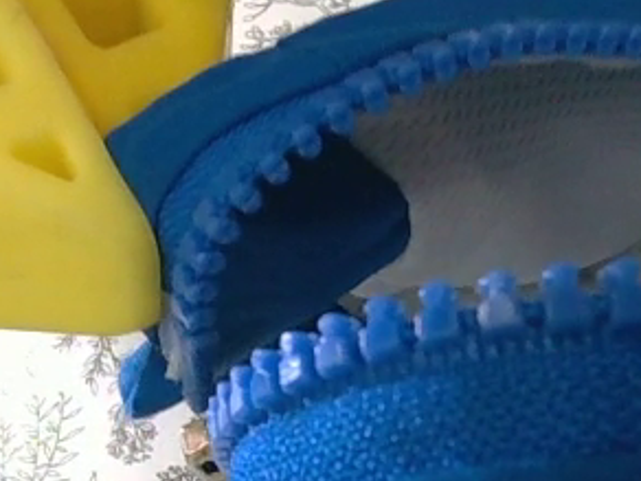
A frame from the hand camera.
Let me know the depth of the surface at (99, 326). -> 8.8 centimeters
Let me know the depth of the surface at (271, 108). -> 7.5 centimeters
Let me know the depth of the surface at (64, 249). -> 8.1 centimeters
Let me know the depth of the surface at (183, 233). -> 7.8 centimeters
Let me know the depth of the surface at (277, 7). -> 36.1 centimeters
